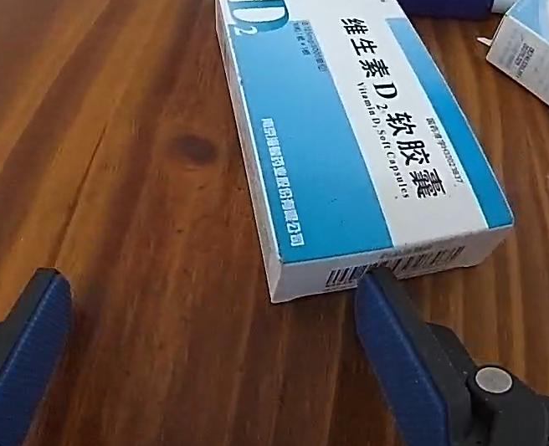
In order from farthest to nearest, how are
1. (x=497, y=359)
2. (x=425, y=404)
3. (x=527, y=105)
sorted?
(x=527, y=105) > (x=497, y=359) > (x=425, y=404)

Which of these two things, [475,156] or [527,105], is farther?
[527,105]

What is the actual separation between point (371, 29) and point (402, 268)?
7.9cm

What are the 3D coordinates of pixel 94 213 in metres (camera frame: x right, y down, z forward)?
(-0.051, -0.002, 0.141)

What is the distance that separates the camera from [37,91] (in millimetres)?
161

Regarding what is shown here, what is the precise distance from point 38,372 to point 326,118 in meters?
0.095

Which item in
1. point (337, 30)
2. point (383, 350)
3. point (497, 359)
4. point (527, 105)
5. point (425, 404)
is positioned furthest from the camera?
point (527, 105)

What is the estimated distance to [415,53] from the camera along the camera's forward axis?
0.501 feet

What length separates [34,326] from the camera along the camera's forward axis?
0.093 metres

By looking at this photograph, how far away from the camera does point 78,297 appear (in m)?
0.128

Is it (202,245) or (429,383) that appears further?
(202,245)

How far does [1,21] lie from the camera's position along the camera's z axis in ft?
0.585

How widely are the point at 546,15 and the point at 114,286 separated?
18.3 centimetres

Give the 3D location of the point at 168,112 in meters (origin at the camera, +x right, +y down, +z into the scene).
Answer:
(-0.034, -0.036, 0.162)

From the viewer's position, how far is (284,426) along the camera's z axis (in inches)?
4.65

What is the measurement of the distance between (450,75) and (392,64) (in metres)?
0.048

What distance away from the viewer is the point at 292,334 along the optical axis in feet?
0.427

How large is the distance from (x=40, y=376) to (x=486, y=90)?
0.577 feet

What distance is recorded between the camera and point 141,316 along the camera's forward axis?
12.8 centimetres

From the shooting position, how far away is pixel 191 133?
0.522 ft

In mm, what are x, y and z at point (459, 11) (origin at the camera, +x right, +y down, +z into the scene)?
(81, -86, 195)

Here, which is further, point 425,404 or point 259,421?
point 259,421

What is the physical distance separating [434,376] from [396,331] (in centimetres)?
1.6
